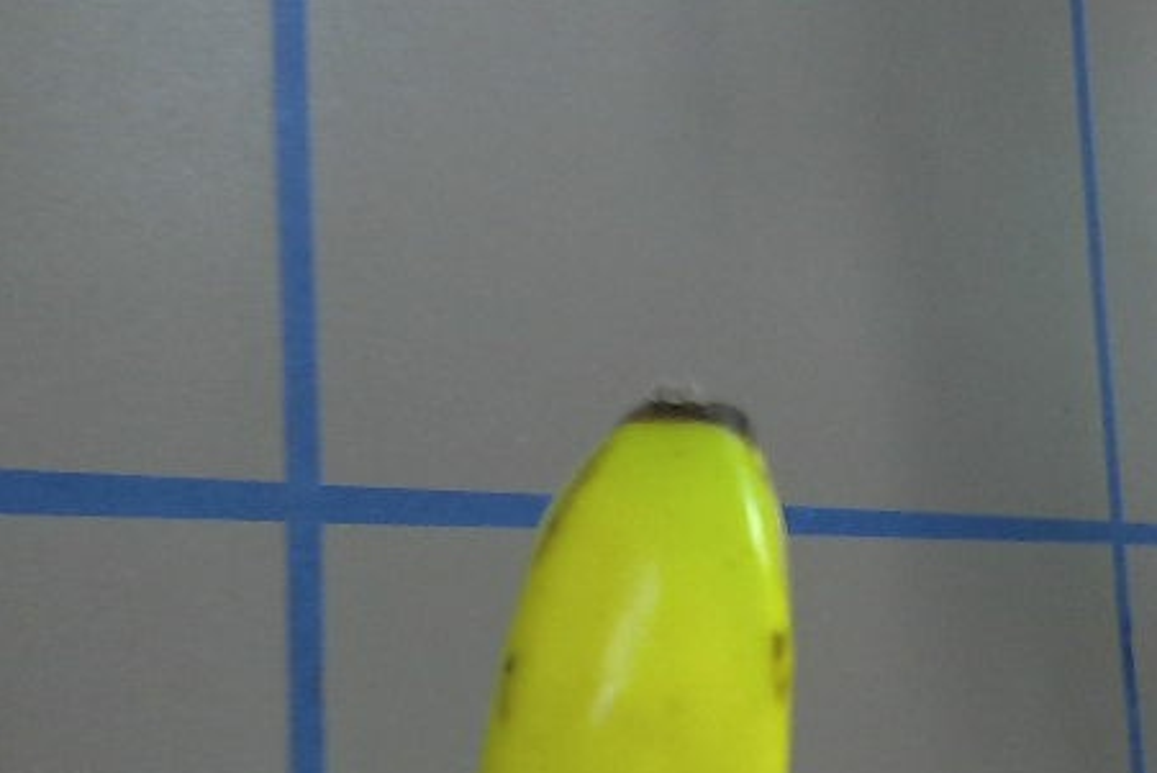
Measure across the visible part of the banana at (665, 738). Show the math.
Real span ≈ 3.3 cm
Edge pixels: (491, 720), (790, 752)
Apparent span = √((790 - 491)² + (752 - 720)²) = 301 px
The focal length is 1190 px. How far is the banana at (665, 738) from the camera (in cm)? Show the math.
Distance = focal length × real span / apparent span = 1190 × 3.3 / 301 = 13.0 cm
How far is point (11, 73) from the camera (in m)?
0.27
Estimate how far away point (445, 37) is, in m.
0.34
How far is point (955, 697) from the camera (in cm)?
45.1
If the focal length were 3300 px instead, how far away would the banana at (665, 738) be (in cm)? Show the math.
Distance = focal length × real span / apparent span = 3300 × 3.3 / 301 = 36.2 cm
